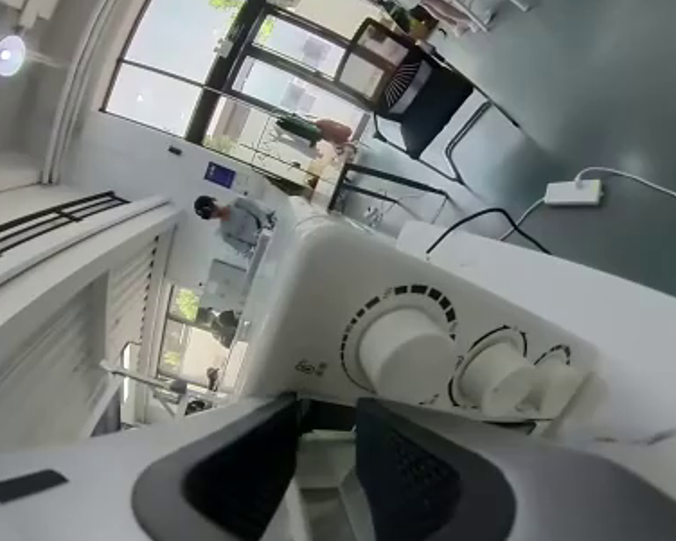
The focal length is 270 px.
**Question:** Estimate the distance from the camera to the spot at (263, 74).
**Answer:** 3.75 m.

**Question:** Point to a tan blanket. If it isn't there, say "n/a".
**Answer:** n/a

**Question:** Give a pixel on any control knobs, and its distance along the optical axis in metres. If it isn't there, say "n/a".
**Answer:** (405, 349), 0.10 m

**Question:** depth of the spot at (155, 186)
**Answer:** Around 3.90 m.

